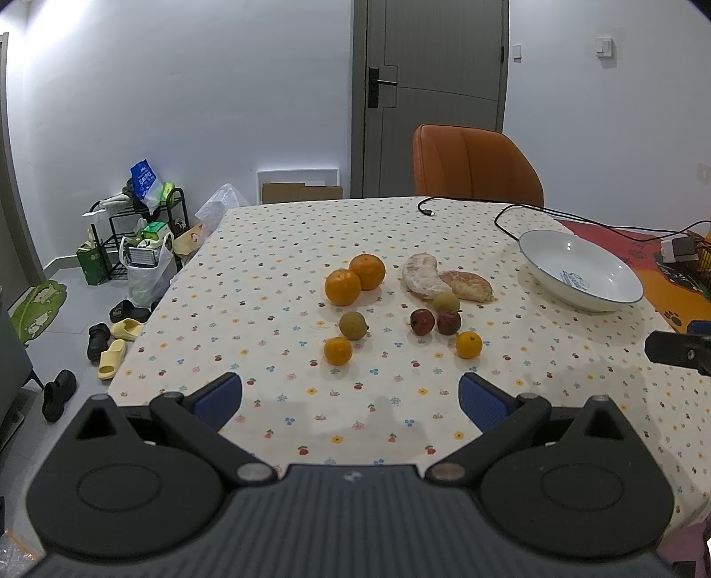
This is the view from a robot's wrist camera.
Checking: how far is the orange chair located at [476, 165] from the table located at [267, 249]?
661 mm.
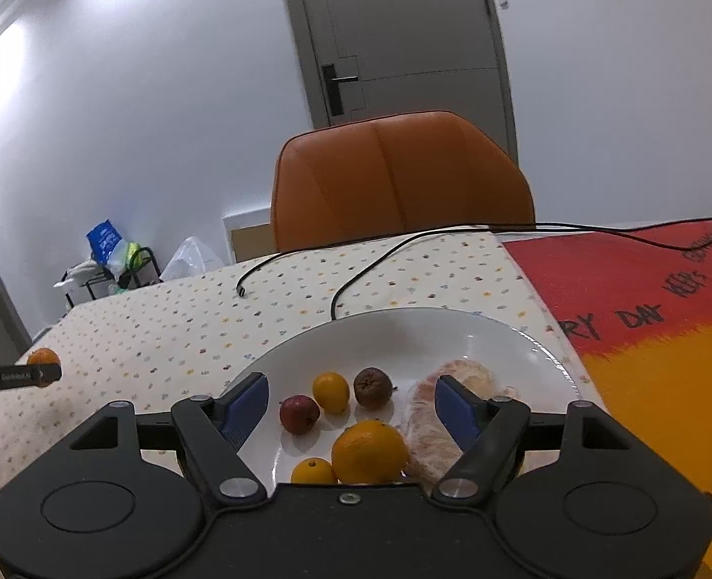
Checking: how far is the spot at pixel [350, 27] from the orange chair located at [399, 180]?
1118 mm.
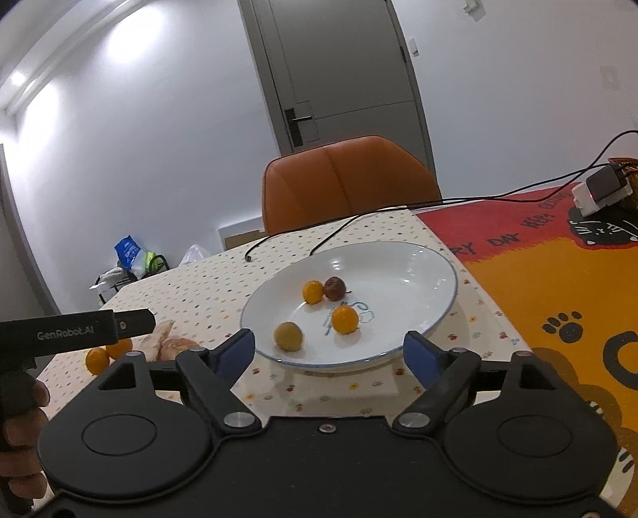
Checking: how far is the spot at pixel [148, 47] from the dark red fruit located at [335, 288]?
2116 mm.
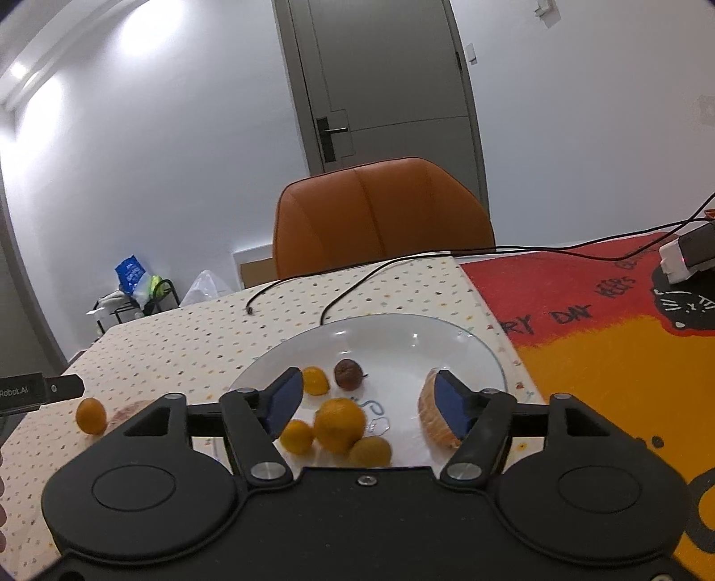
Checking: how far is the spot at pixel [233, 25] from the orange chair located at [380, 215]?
1539 mm.
